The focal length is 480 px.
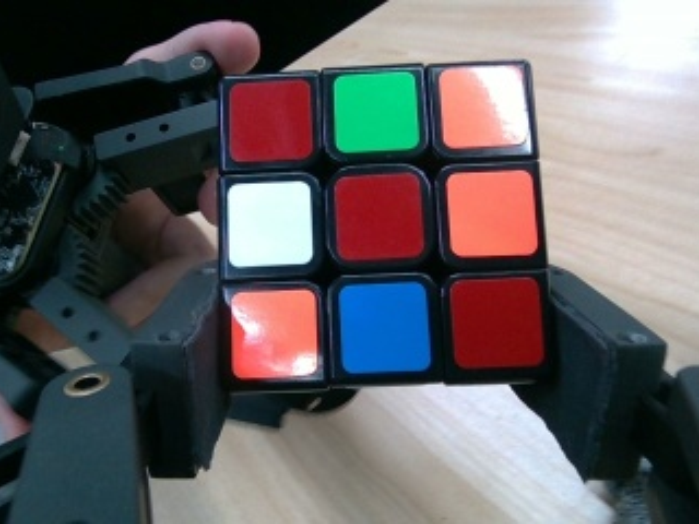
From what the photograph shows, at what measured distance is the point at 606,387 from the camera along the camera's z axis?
6.9 cm

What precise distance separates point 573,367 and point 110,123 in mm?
149

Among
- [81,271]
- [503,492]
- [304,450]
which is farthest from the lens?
[304,450]

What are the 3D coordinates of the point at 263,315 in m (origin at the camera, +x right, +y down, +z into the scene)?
(-0.015, 0.009, 0.082)

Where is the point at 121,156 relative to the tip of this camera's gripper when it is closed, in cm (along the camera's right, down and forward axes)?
(-7.1, -3.9, 2.2)

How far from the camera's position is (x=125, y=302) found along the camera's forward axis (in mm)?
167

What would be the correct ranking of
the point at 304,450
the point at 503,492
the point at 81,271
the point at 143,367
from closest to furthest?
the point at 143,367, the point at 81,271, the point at 503,492, the point at 304,450

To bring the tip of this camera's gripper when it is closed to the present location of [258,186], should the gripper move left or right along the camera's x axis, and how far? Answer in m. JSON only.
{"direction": "left", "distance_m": 0.022}

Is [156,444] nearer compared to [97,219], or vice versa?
[156,444]

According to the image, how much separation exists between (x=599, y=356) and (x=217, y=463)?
0.643 ft

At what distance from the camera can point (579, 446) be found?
7.6 cm

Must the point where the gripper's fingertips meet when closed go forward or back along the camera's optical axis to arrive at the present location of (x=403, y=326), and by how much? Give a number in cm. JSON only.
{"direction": "back", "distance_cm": 3.2}

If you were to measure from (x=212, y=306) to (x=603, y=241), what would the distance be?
0.734 feet

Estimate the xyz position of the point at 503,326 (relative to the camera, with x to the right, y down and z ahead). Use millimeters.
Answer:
(26, 11, 82)

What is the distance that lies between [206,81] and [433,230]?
10.7 cm

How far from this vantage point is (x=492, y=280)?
8.2 cm

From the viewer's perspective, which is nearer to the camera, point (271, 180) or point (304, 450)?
point (271, 180)

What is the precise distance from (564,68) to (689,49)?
0.077 m

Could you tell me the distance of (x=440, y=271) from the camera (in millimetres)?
85

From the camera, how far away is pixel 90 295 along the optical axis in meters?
0.129

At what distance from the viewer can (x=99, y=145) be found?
135 mm

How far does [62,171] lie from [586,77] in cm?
34.8

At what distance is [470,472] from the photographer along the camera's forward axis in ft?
0.610

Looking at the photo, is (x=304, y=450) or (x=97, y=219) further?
(x=304, y=450)

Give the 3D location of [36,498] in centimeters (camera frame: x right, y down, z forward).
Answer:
(-3.0, 2.3, 4.4)

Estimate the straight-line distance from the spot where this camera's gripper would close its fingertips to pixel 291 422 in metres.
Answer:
0.133

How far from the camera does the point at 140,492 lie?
47 millimetres
